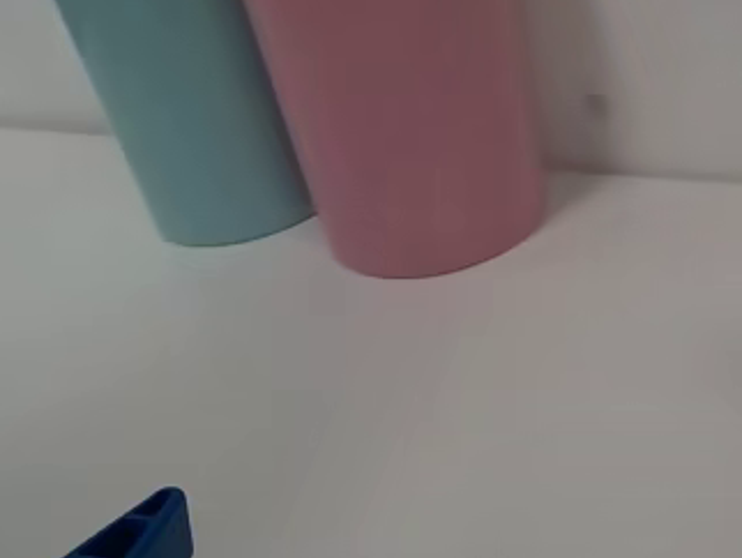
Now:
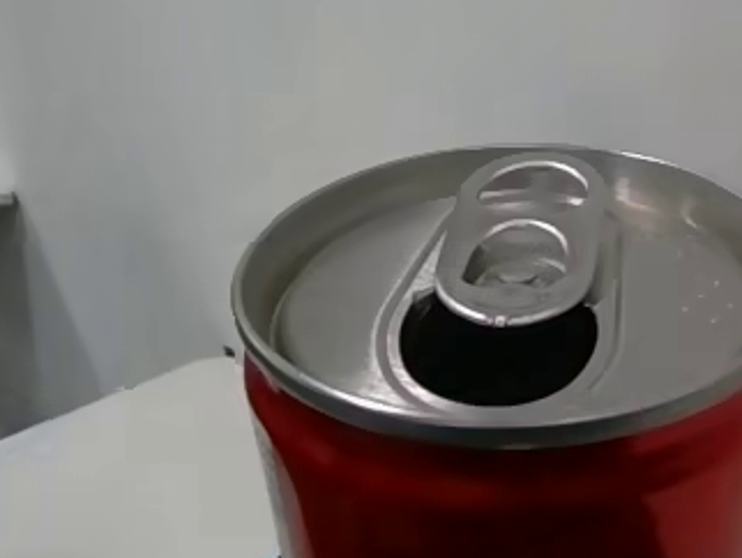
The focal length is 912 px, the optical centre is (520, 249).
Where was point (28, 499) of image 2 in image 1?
out of view
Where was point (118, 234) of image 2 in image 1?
out of view
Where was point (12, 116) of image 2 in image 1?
out of view
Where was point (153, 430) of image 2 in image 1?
out of view
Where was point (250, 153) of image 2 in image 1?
out of view
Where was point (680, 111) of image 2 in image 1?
out of view
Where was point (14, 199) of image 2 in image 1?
out of view
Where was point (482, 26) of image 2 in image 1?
out of view
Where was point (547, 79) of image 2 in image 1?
out of view
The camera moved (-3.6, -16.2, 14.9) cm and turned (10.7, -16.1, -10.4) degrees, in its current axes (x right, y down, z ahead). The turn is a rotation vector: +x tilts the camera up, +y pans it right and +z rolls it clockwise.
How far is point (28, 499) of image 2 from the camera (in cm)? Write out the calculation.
Match in image 1: out of view, so can't triangulate
Depth ≈ 78.9 cm
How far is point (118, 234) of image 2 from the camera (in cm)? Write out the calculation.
Match in image 1: out of view, so can't triangulate
Depth ≈ 121.0 cm
